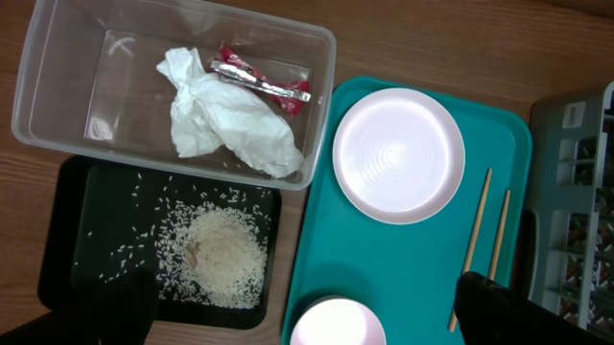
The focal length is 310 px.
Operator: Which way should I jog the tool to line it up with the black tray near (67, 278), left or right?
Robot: Left.
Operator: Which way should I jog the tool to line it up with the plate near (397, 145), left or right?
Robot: Right.
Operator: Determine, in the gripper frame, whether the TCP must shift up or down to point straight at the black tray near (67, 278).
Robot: Down.
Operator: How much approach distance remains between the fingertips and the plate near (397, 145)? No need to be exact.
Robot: Roughly 0.35 m.
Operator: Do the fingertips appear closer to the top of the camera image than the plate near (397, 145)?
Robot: No.
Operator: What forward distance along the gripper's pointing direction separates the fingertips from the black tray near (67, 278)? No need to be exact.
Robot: Roughly 0.23 m.
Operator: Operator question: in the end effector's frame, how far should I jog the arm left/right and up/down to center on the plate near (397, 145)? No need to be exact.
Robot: 0.13 m to the right, then 0.09 m down.
